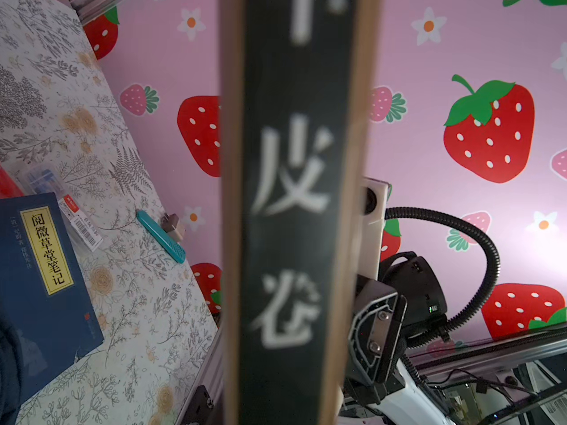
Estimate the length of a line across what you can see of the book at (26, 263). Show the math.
Actual span ~ 18.3 cm
Edges: (3, 199), (64, 369)
Span in the image = sqrt((64 - 3)**2 + (369 - 199)**2) = 181 px
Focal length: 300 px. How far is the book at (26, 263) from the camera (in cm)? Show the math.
Depth = focal length * actual span / span in the image = 300 * 18.3 / 181 = 30.3 cm
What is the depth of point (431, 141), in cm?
61.9
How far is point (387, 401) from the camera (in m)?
0.381
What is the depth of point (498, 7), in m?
0.561
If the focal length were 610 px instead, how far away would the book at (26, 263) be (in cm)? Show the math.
Depth = focal length * actual span / span in the image = 610 * 18.3 / 181 = 61.7 cm
